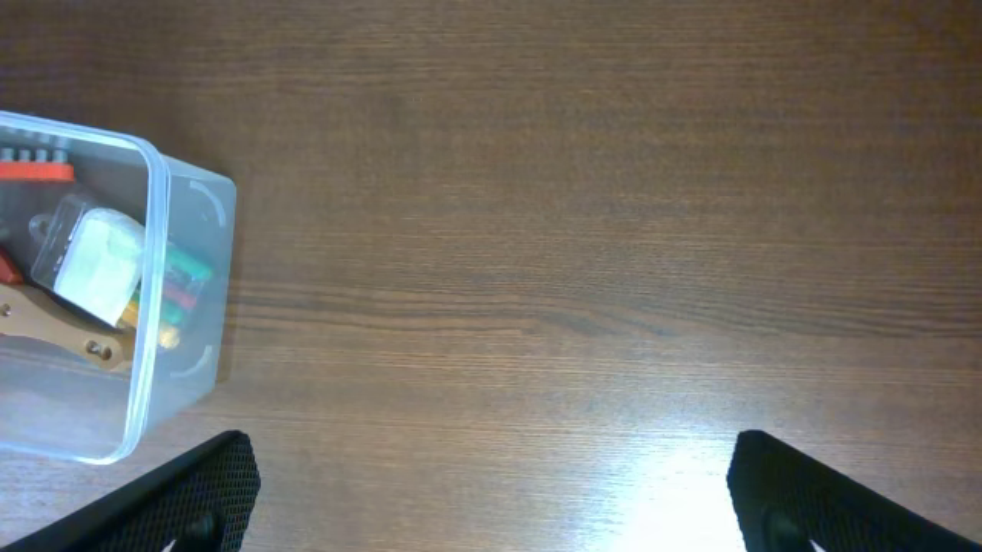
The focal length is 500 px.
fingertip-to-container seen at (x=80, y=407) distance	43.0 cm
